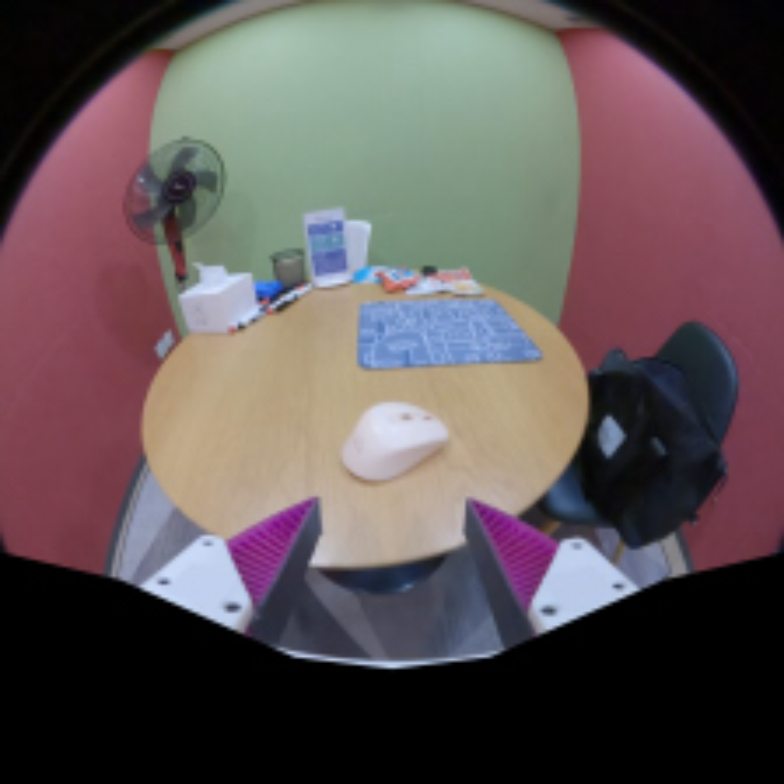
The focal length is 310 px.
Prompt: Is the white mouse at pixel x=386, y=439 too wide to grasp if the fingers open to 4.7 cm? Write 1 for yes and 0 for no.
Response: 1

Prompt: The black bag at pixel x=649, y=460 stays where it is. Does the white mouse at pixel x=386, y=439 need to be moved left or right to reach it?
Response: Right

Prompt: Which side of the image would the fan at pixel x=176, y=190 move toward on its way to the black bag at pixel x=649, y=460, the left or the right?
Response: Right

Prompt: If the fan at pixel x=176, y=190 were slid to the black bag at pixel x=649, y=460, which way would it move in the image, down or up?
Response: Down

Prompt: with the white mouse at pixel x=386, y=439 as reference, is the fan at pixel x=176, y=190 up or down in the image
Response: Up

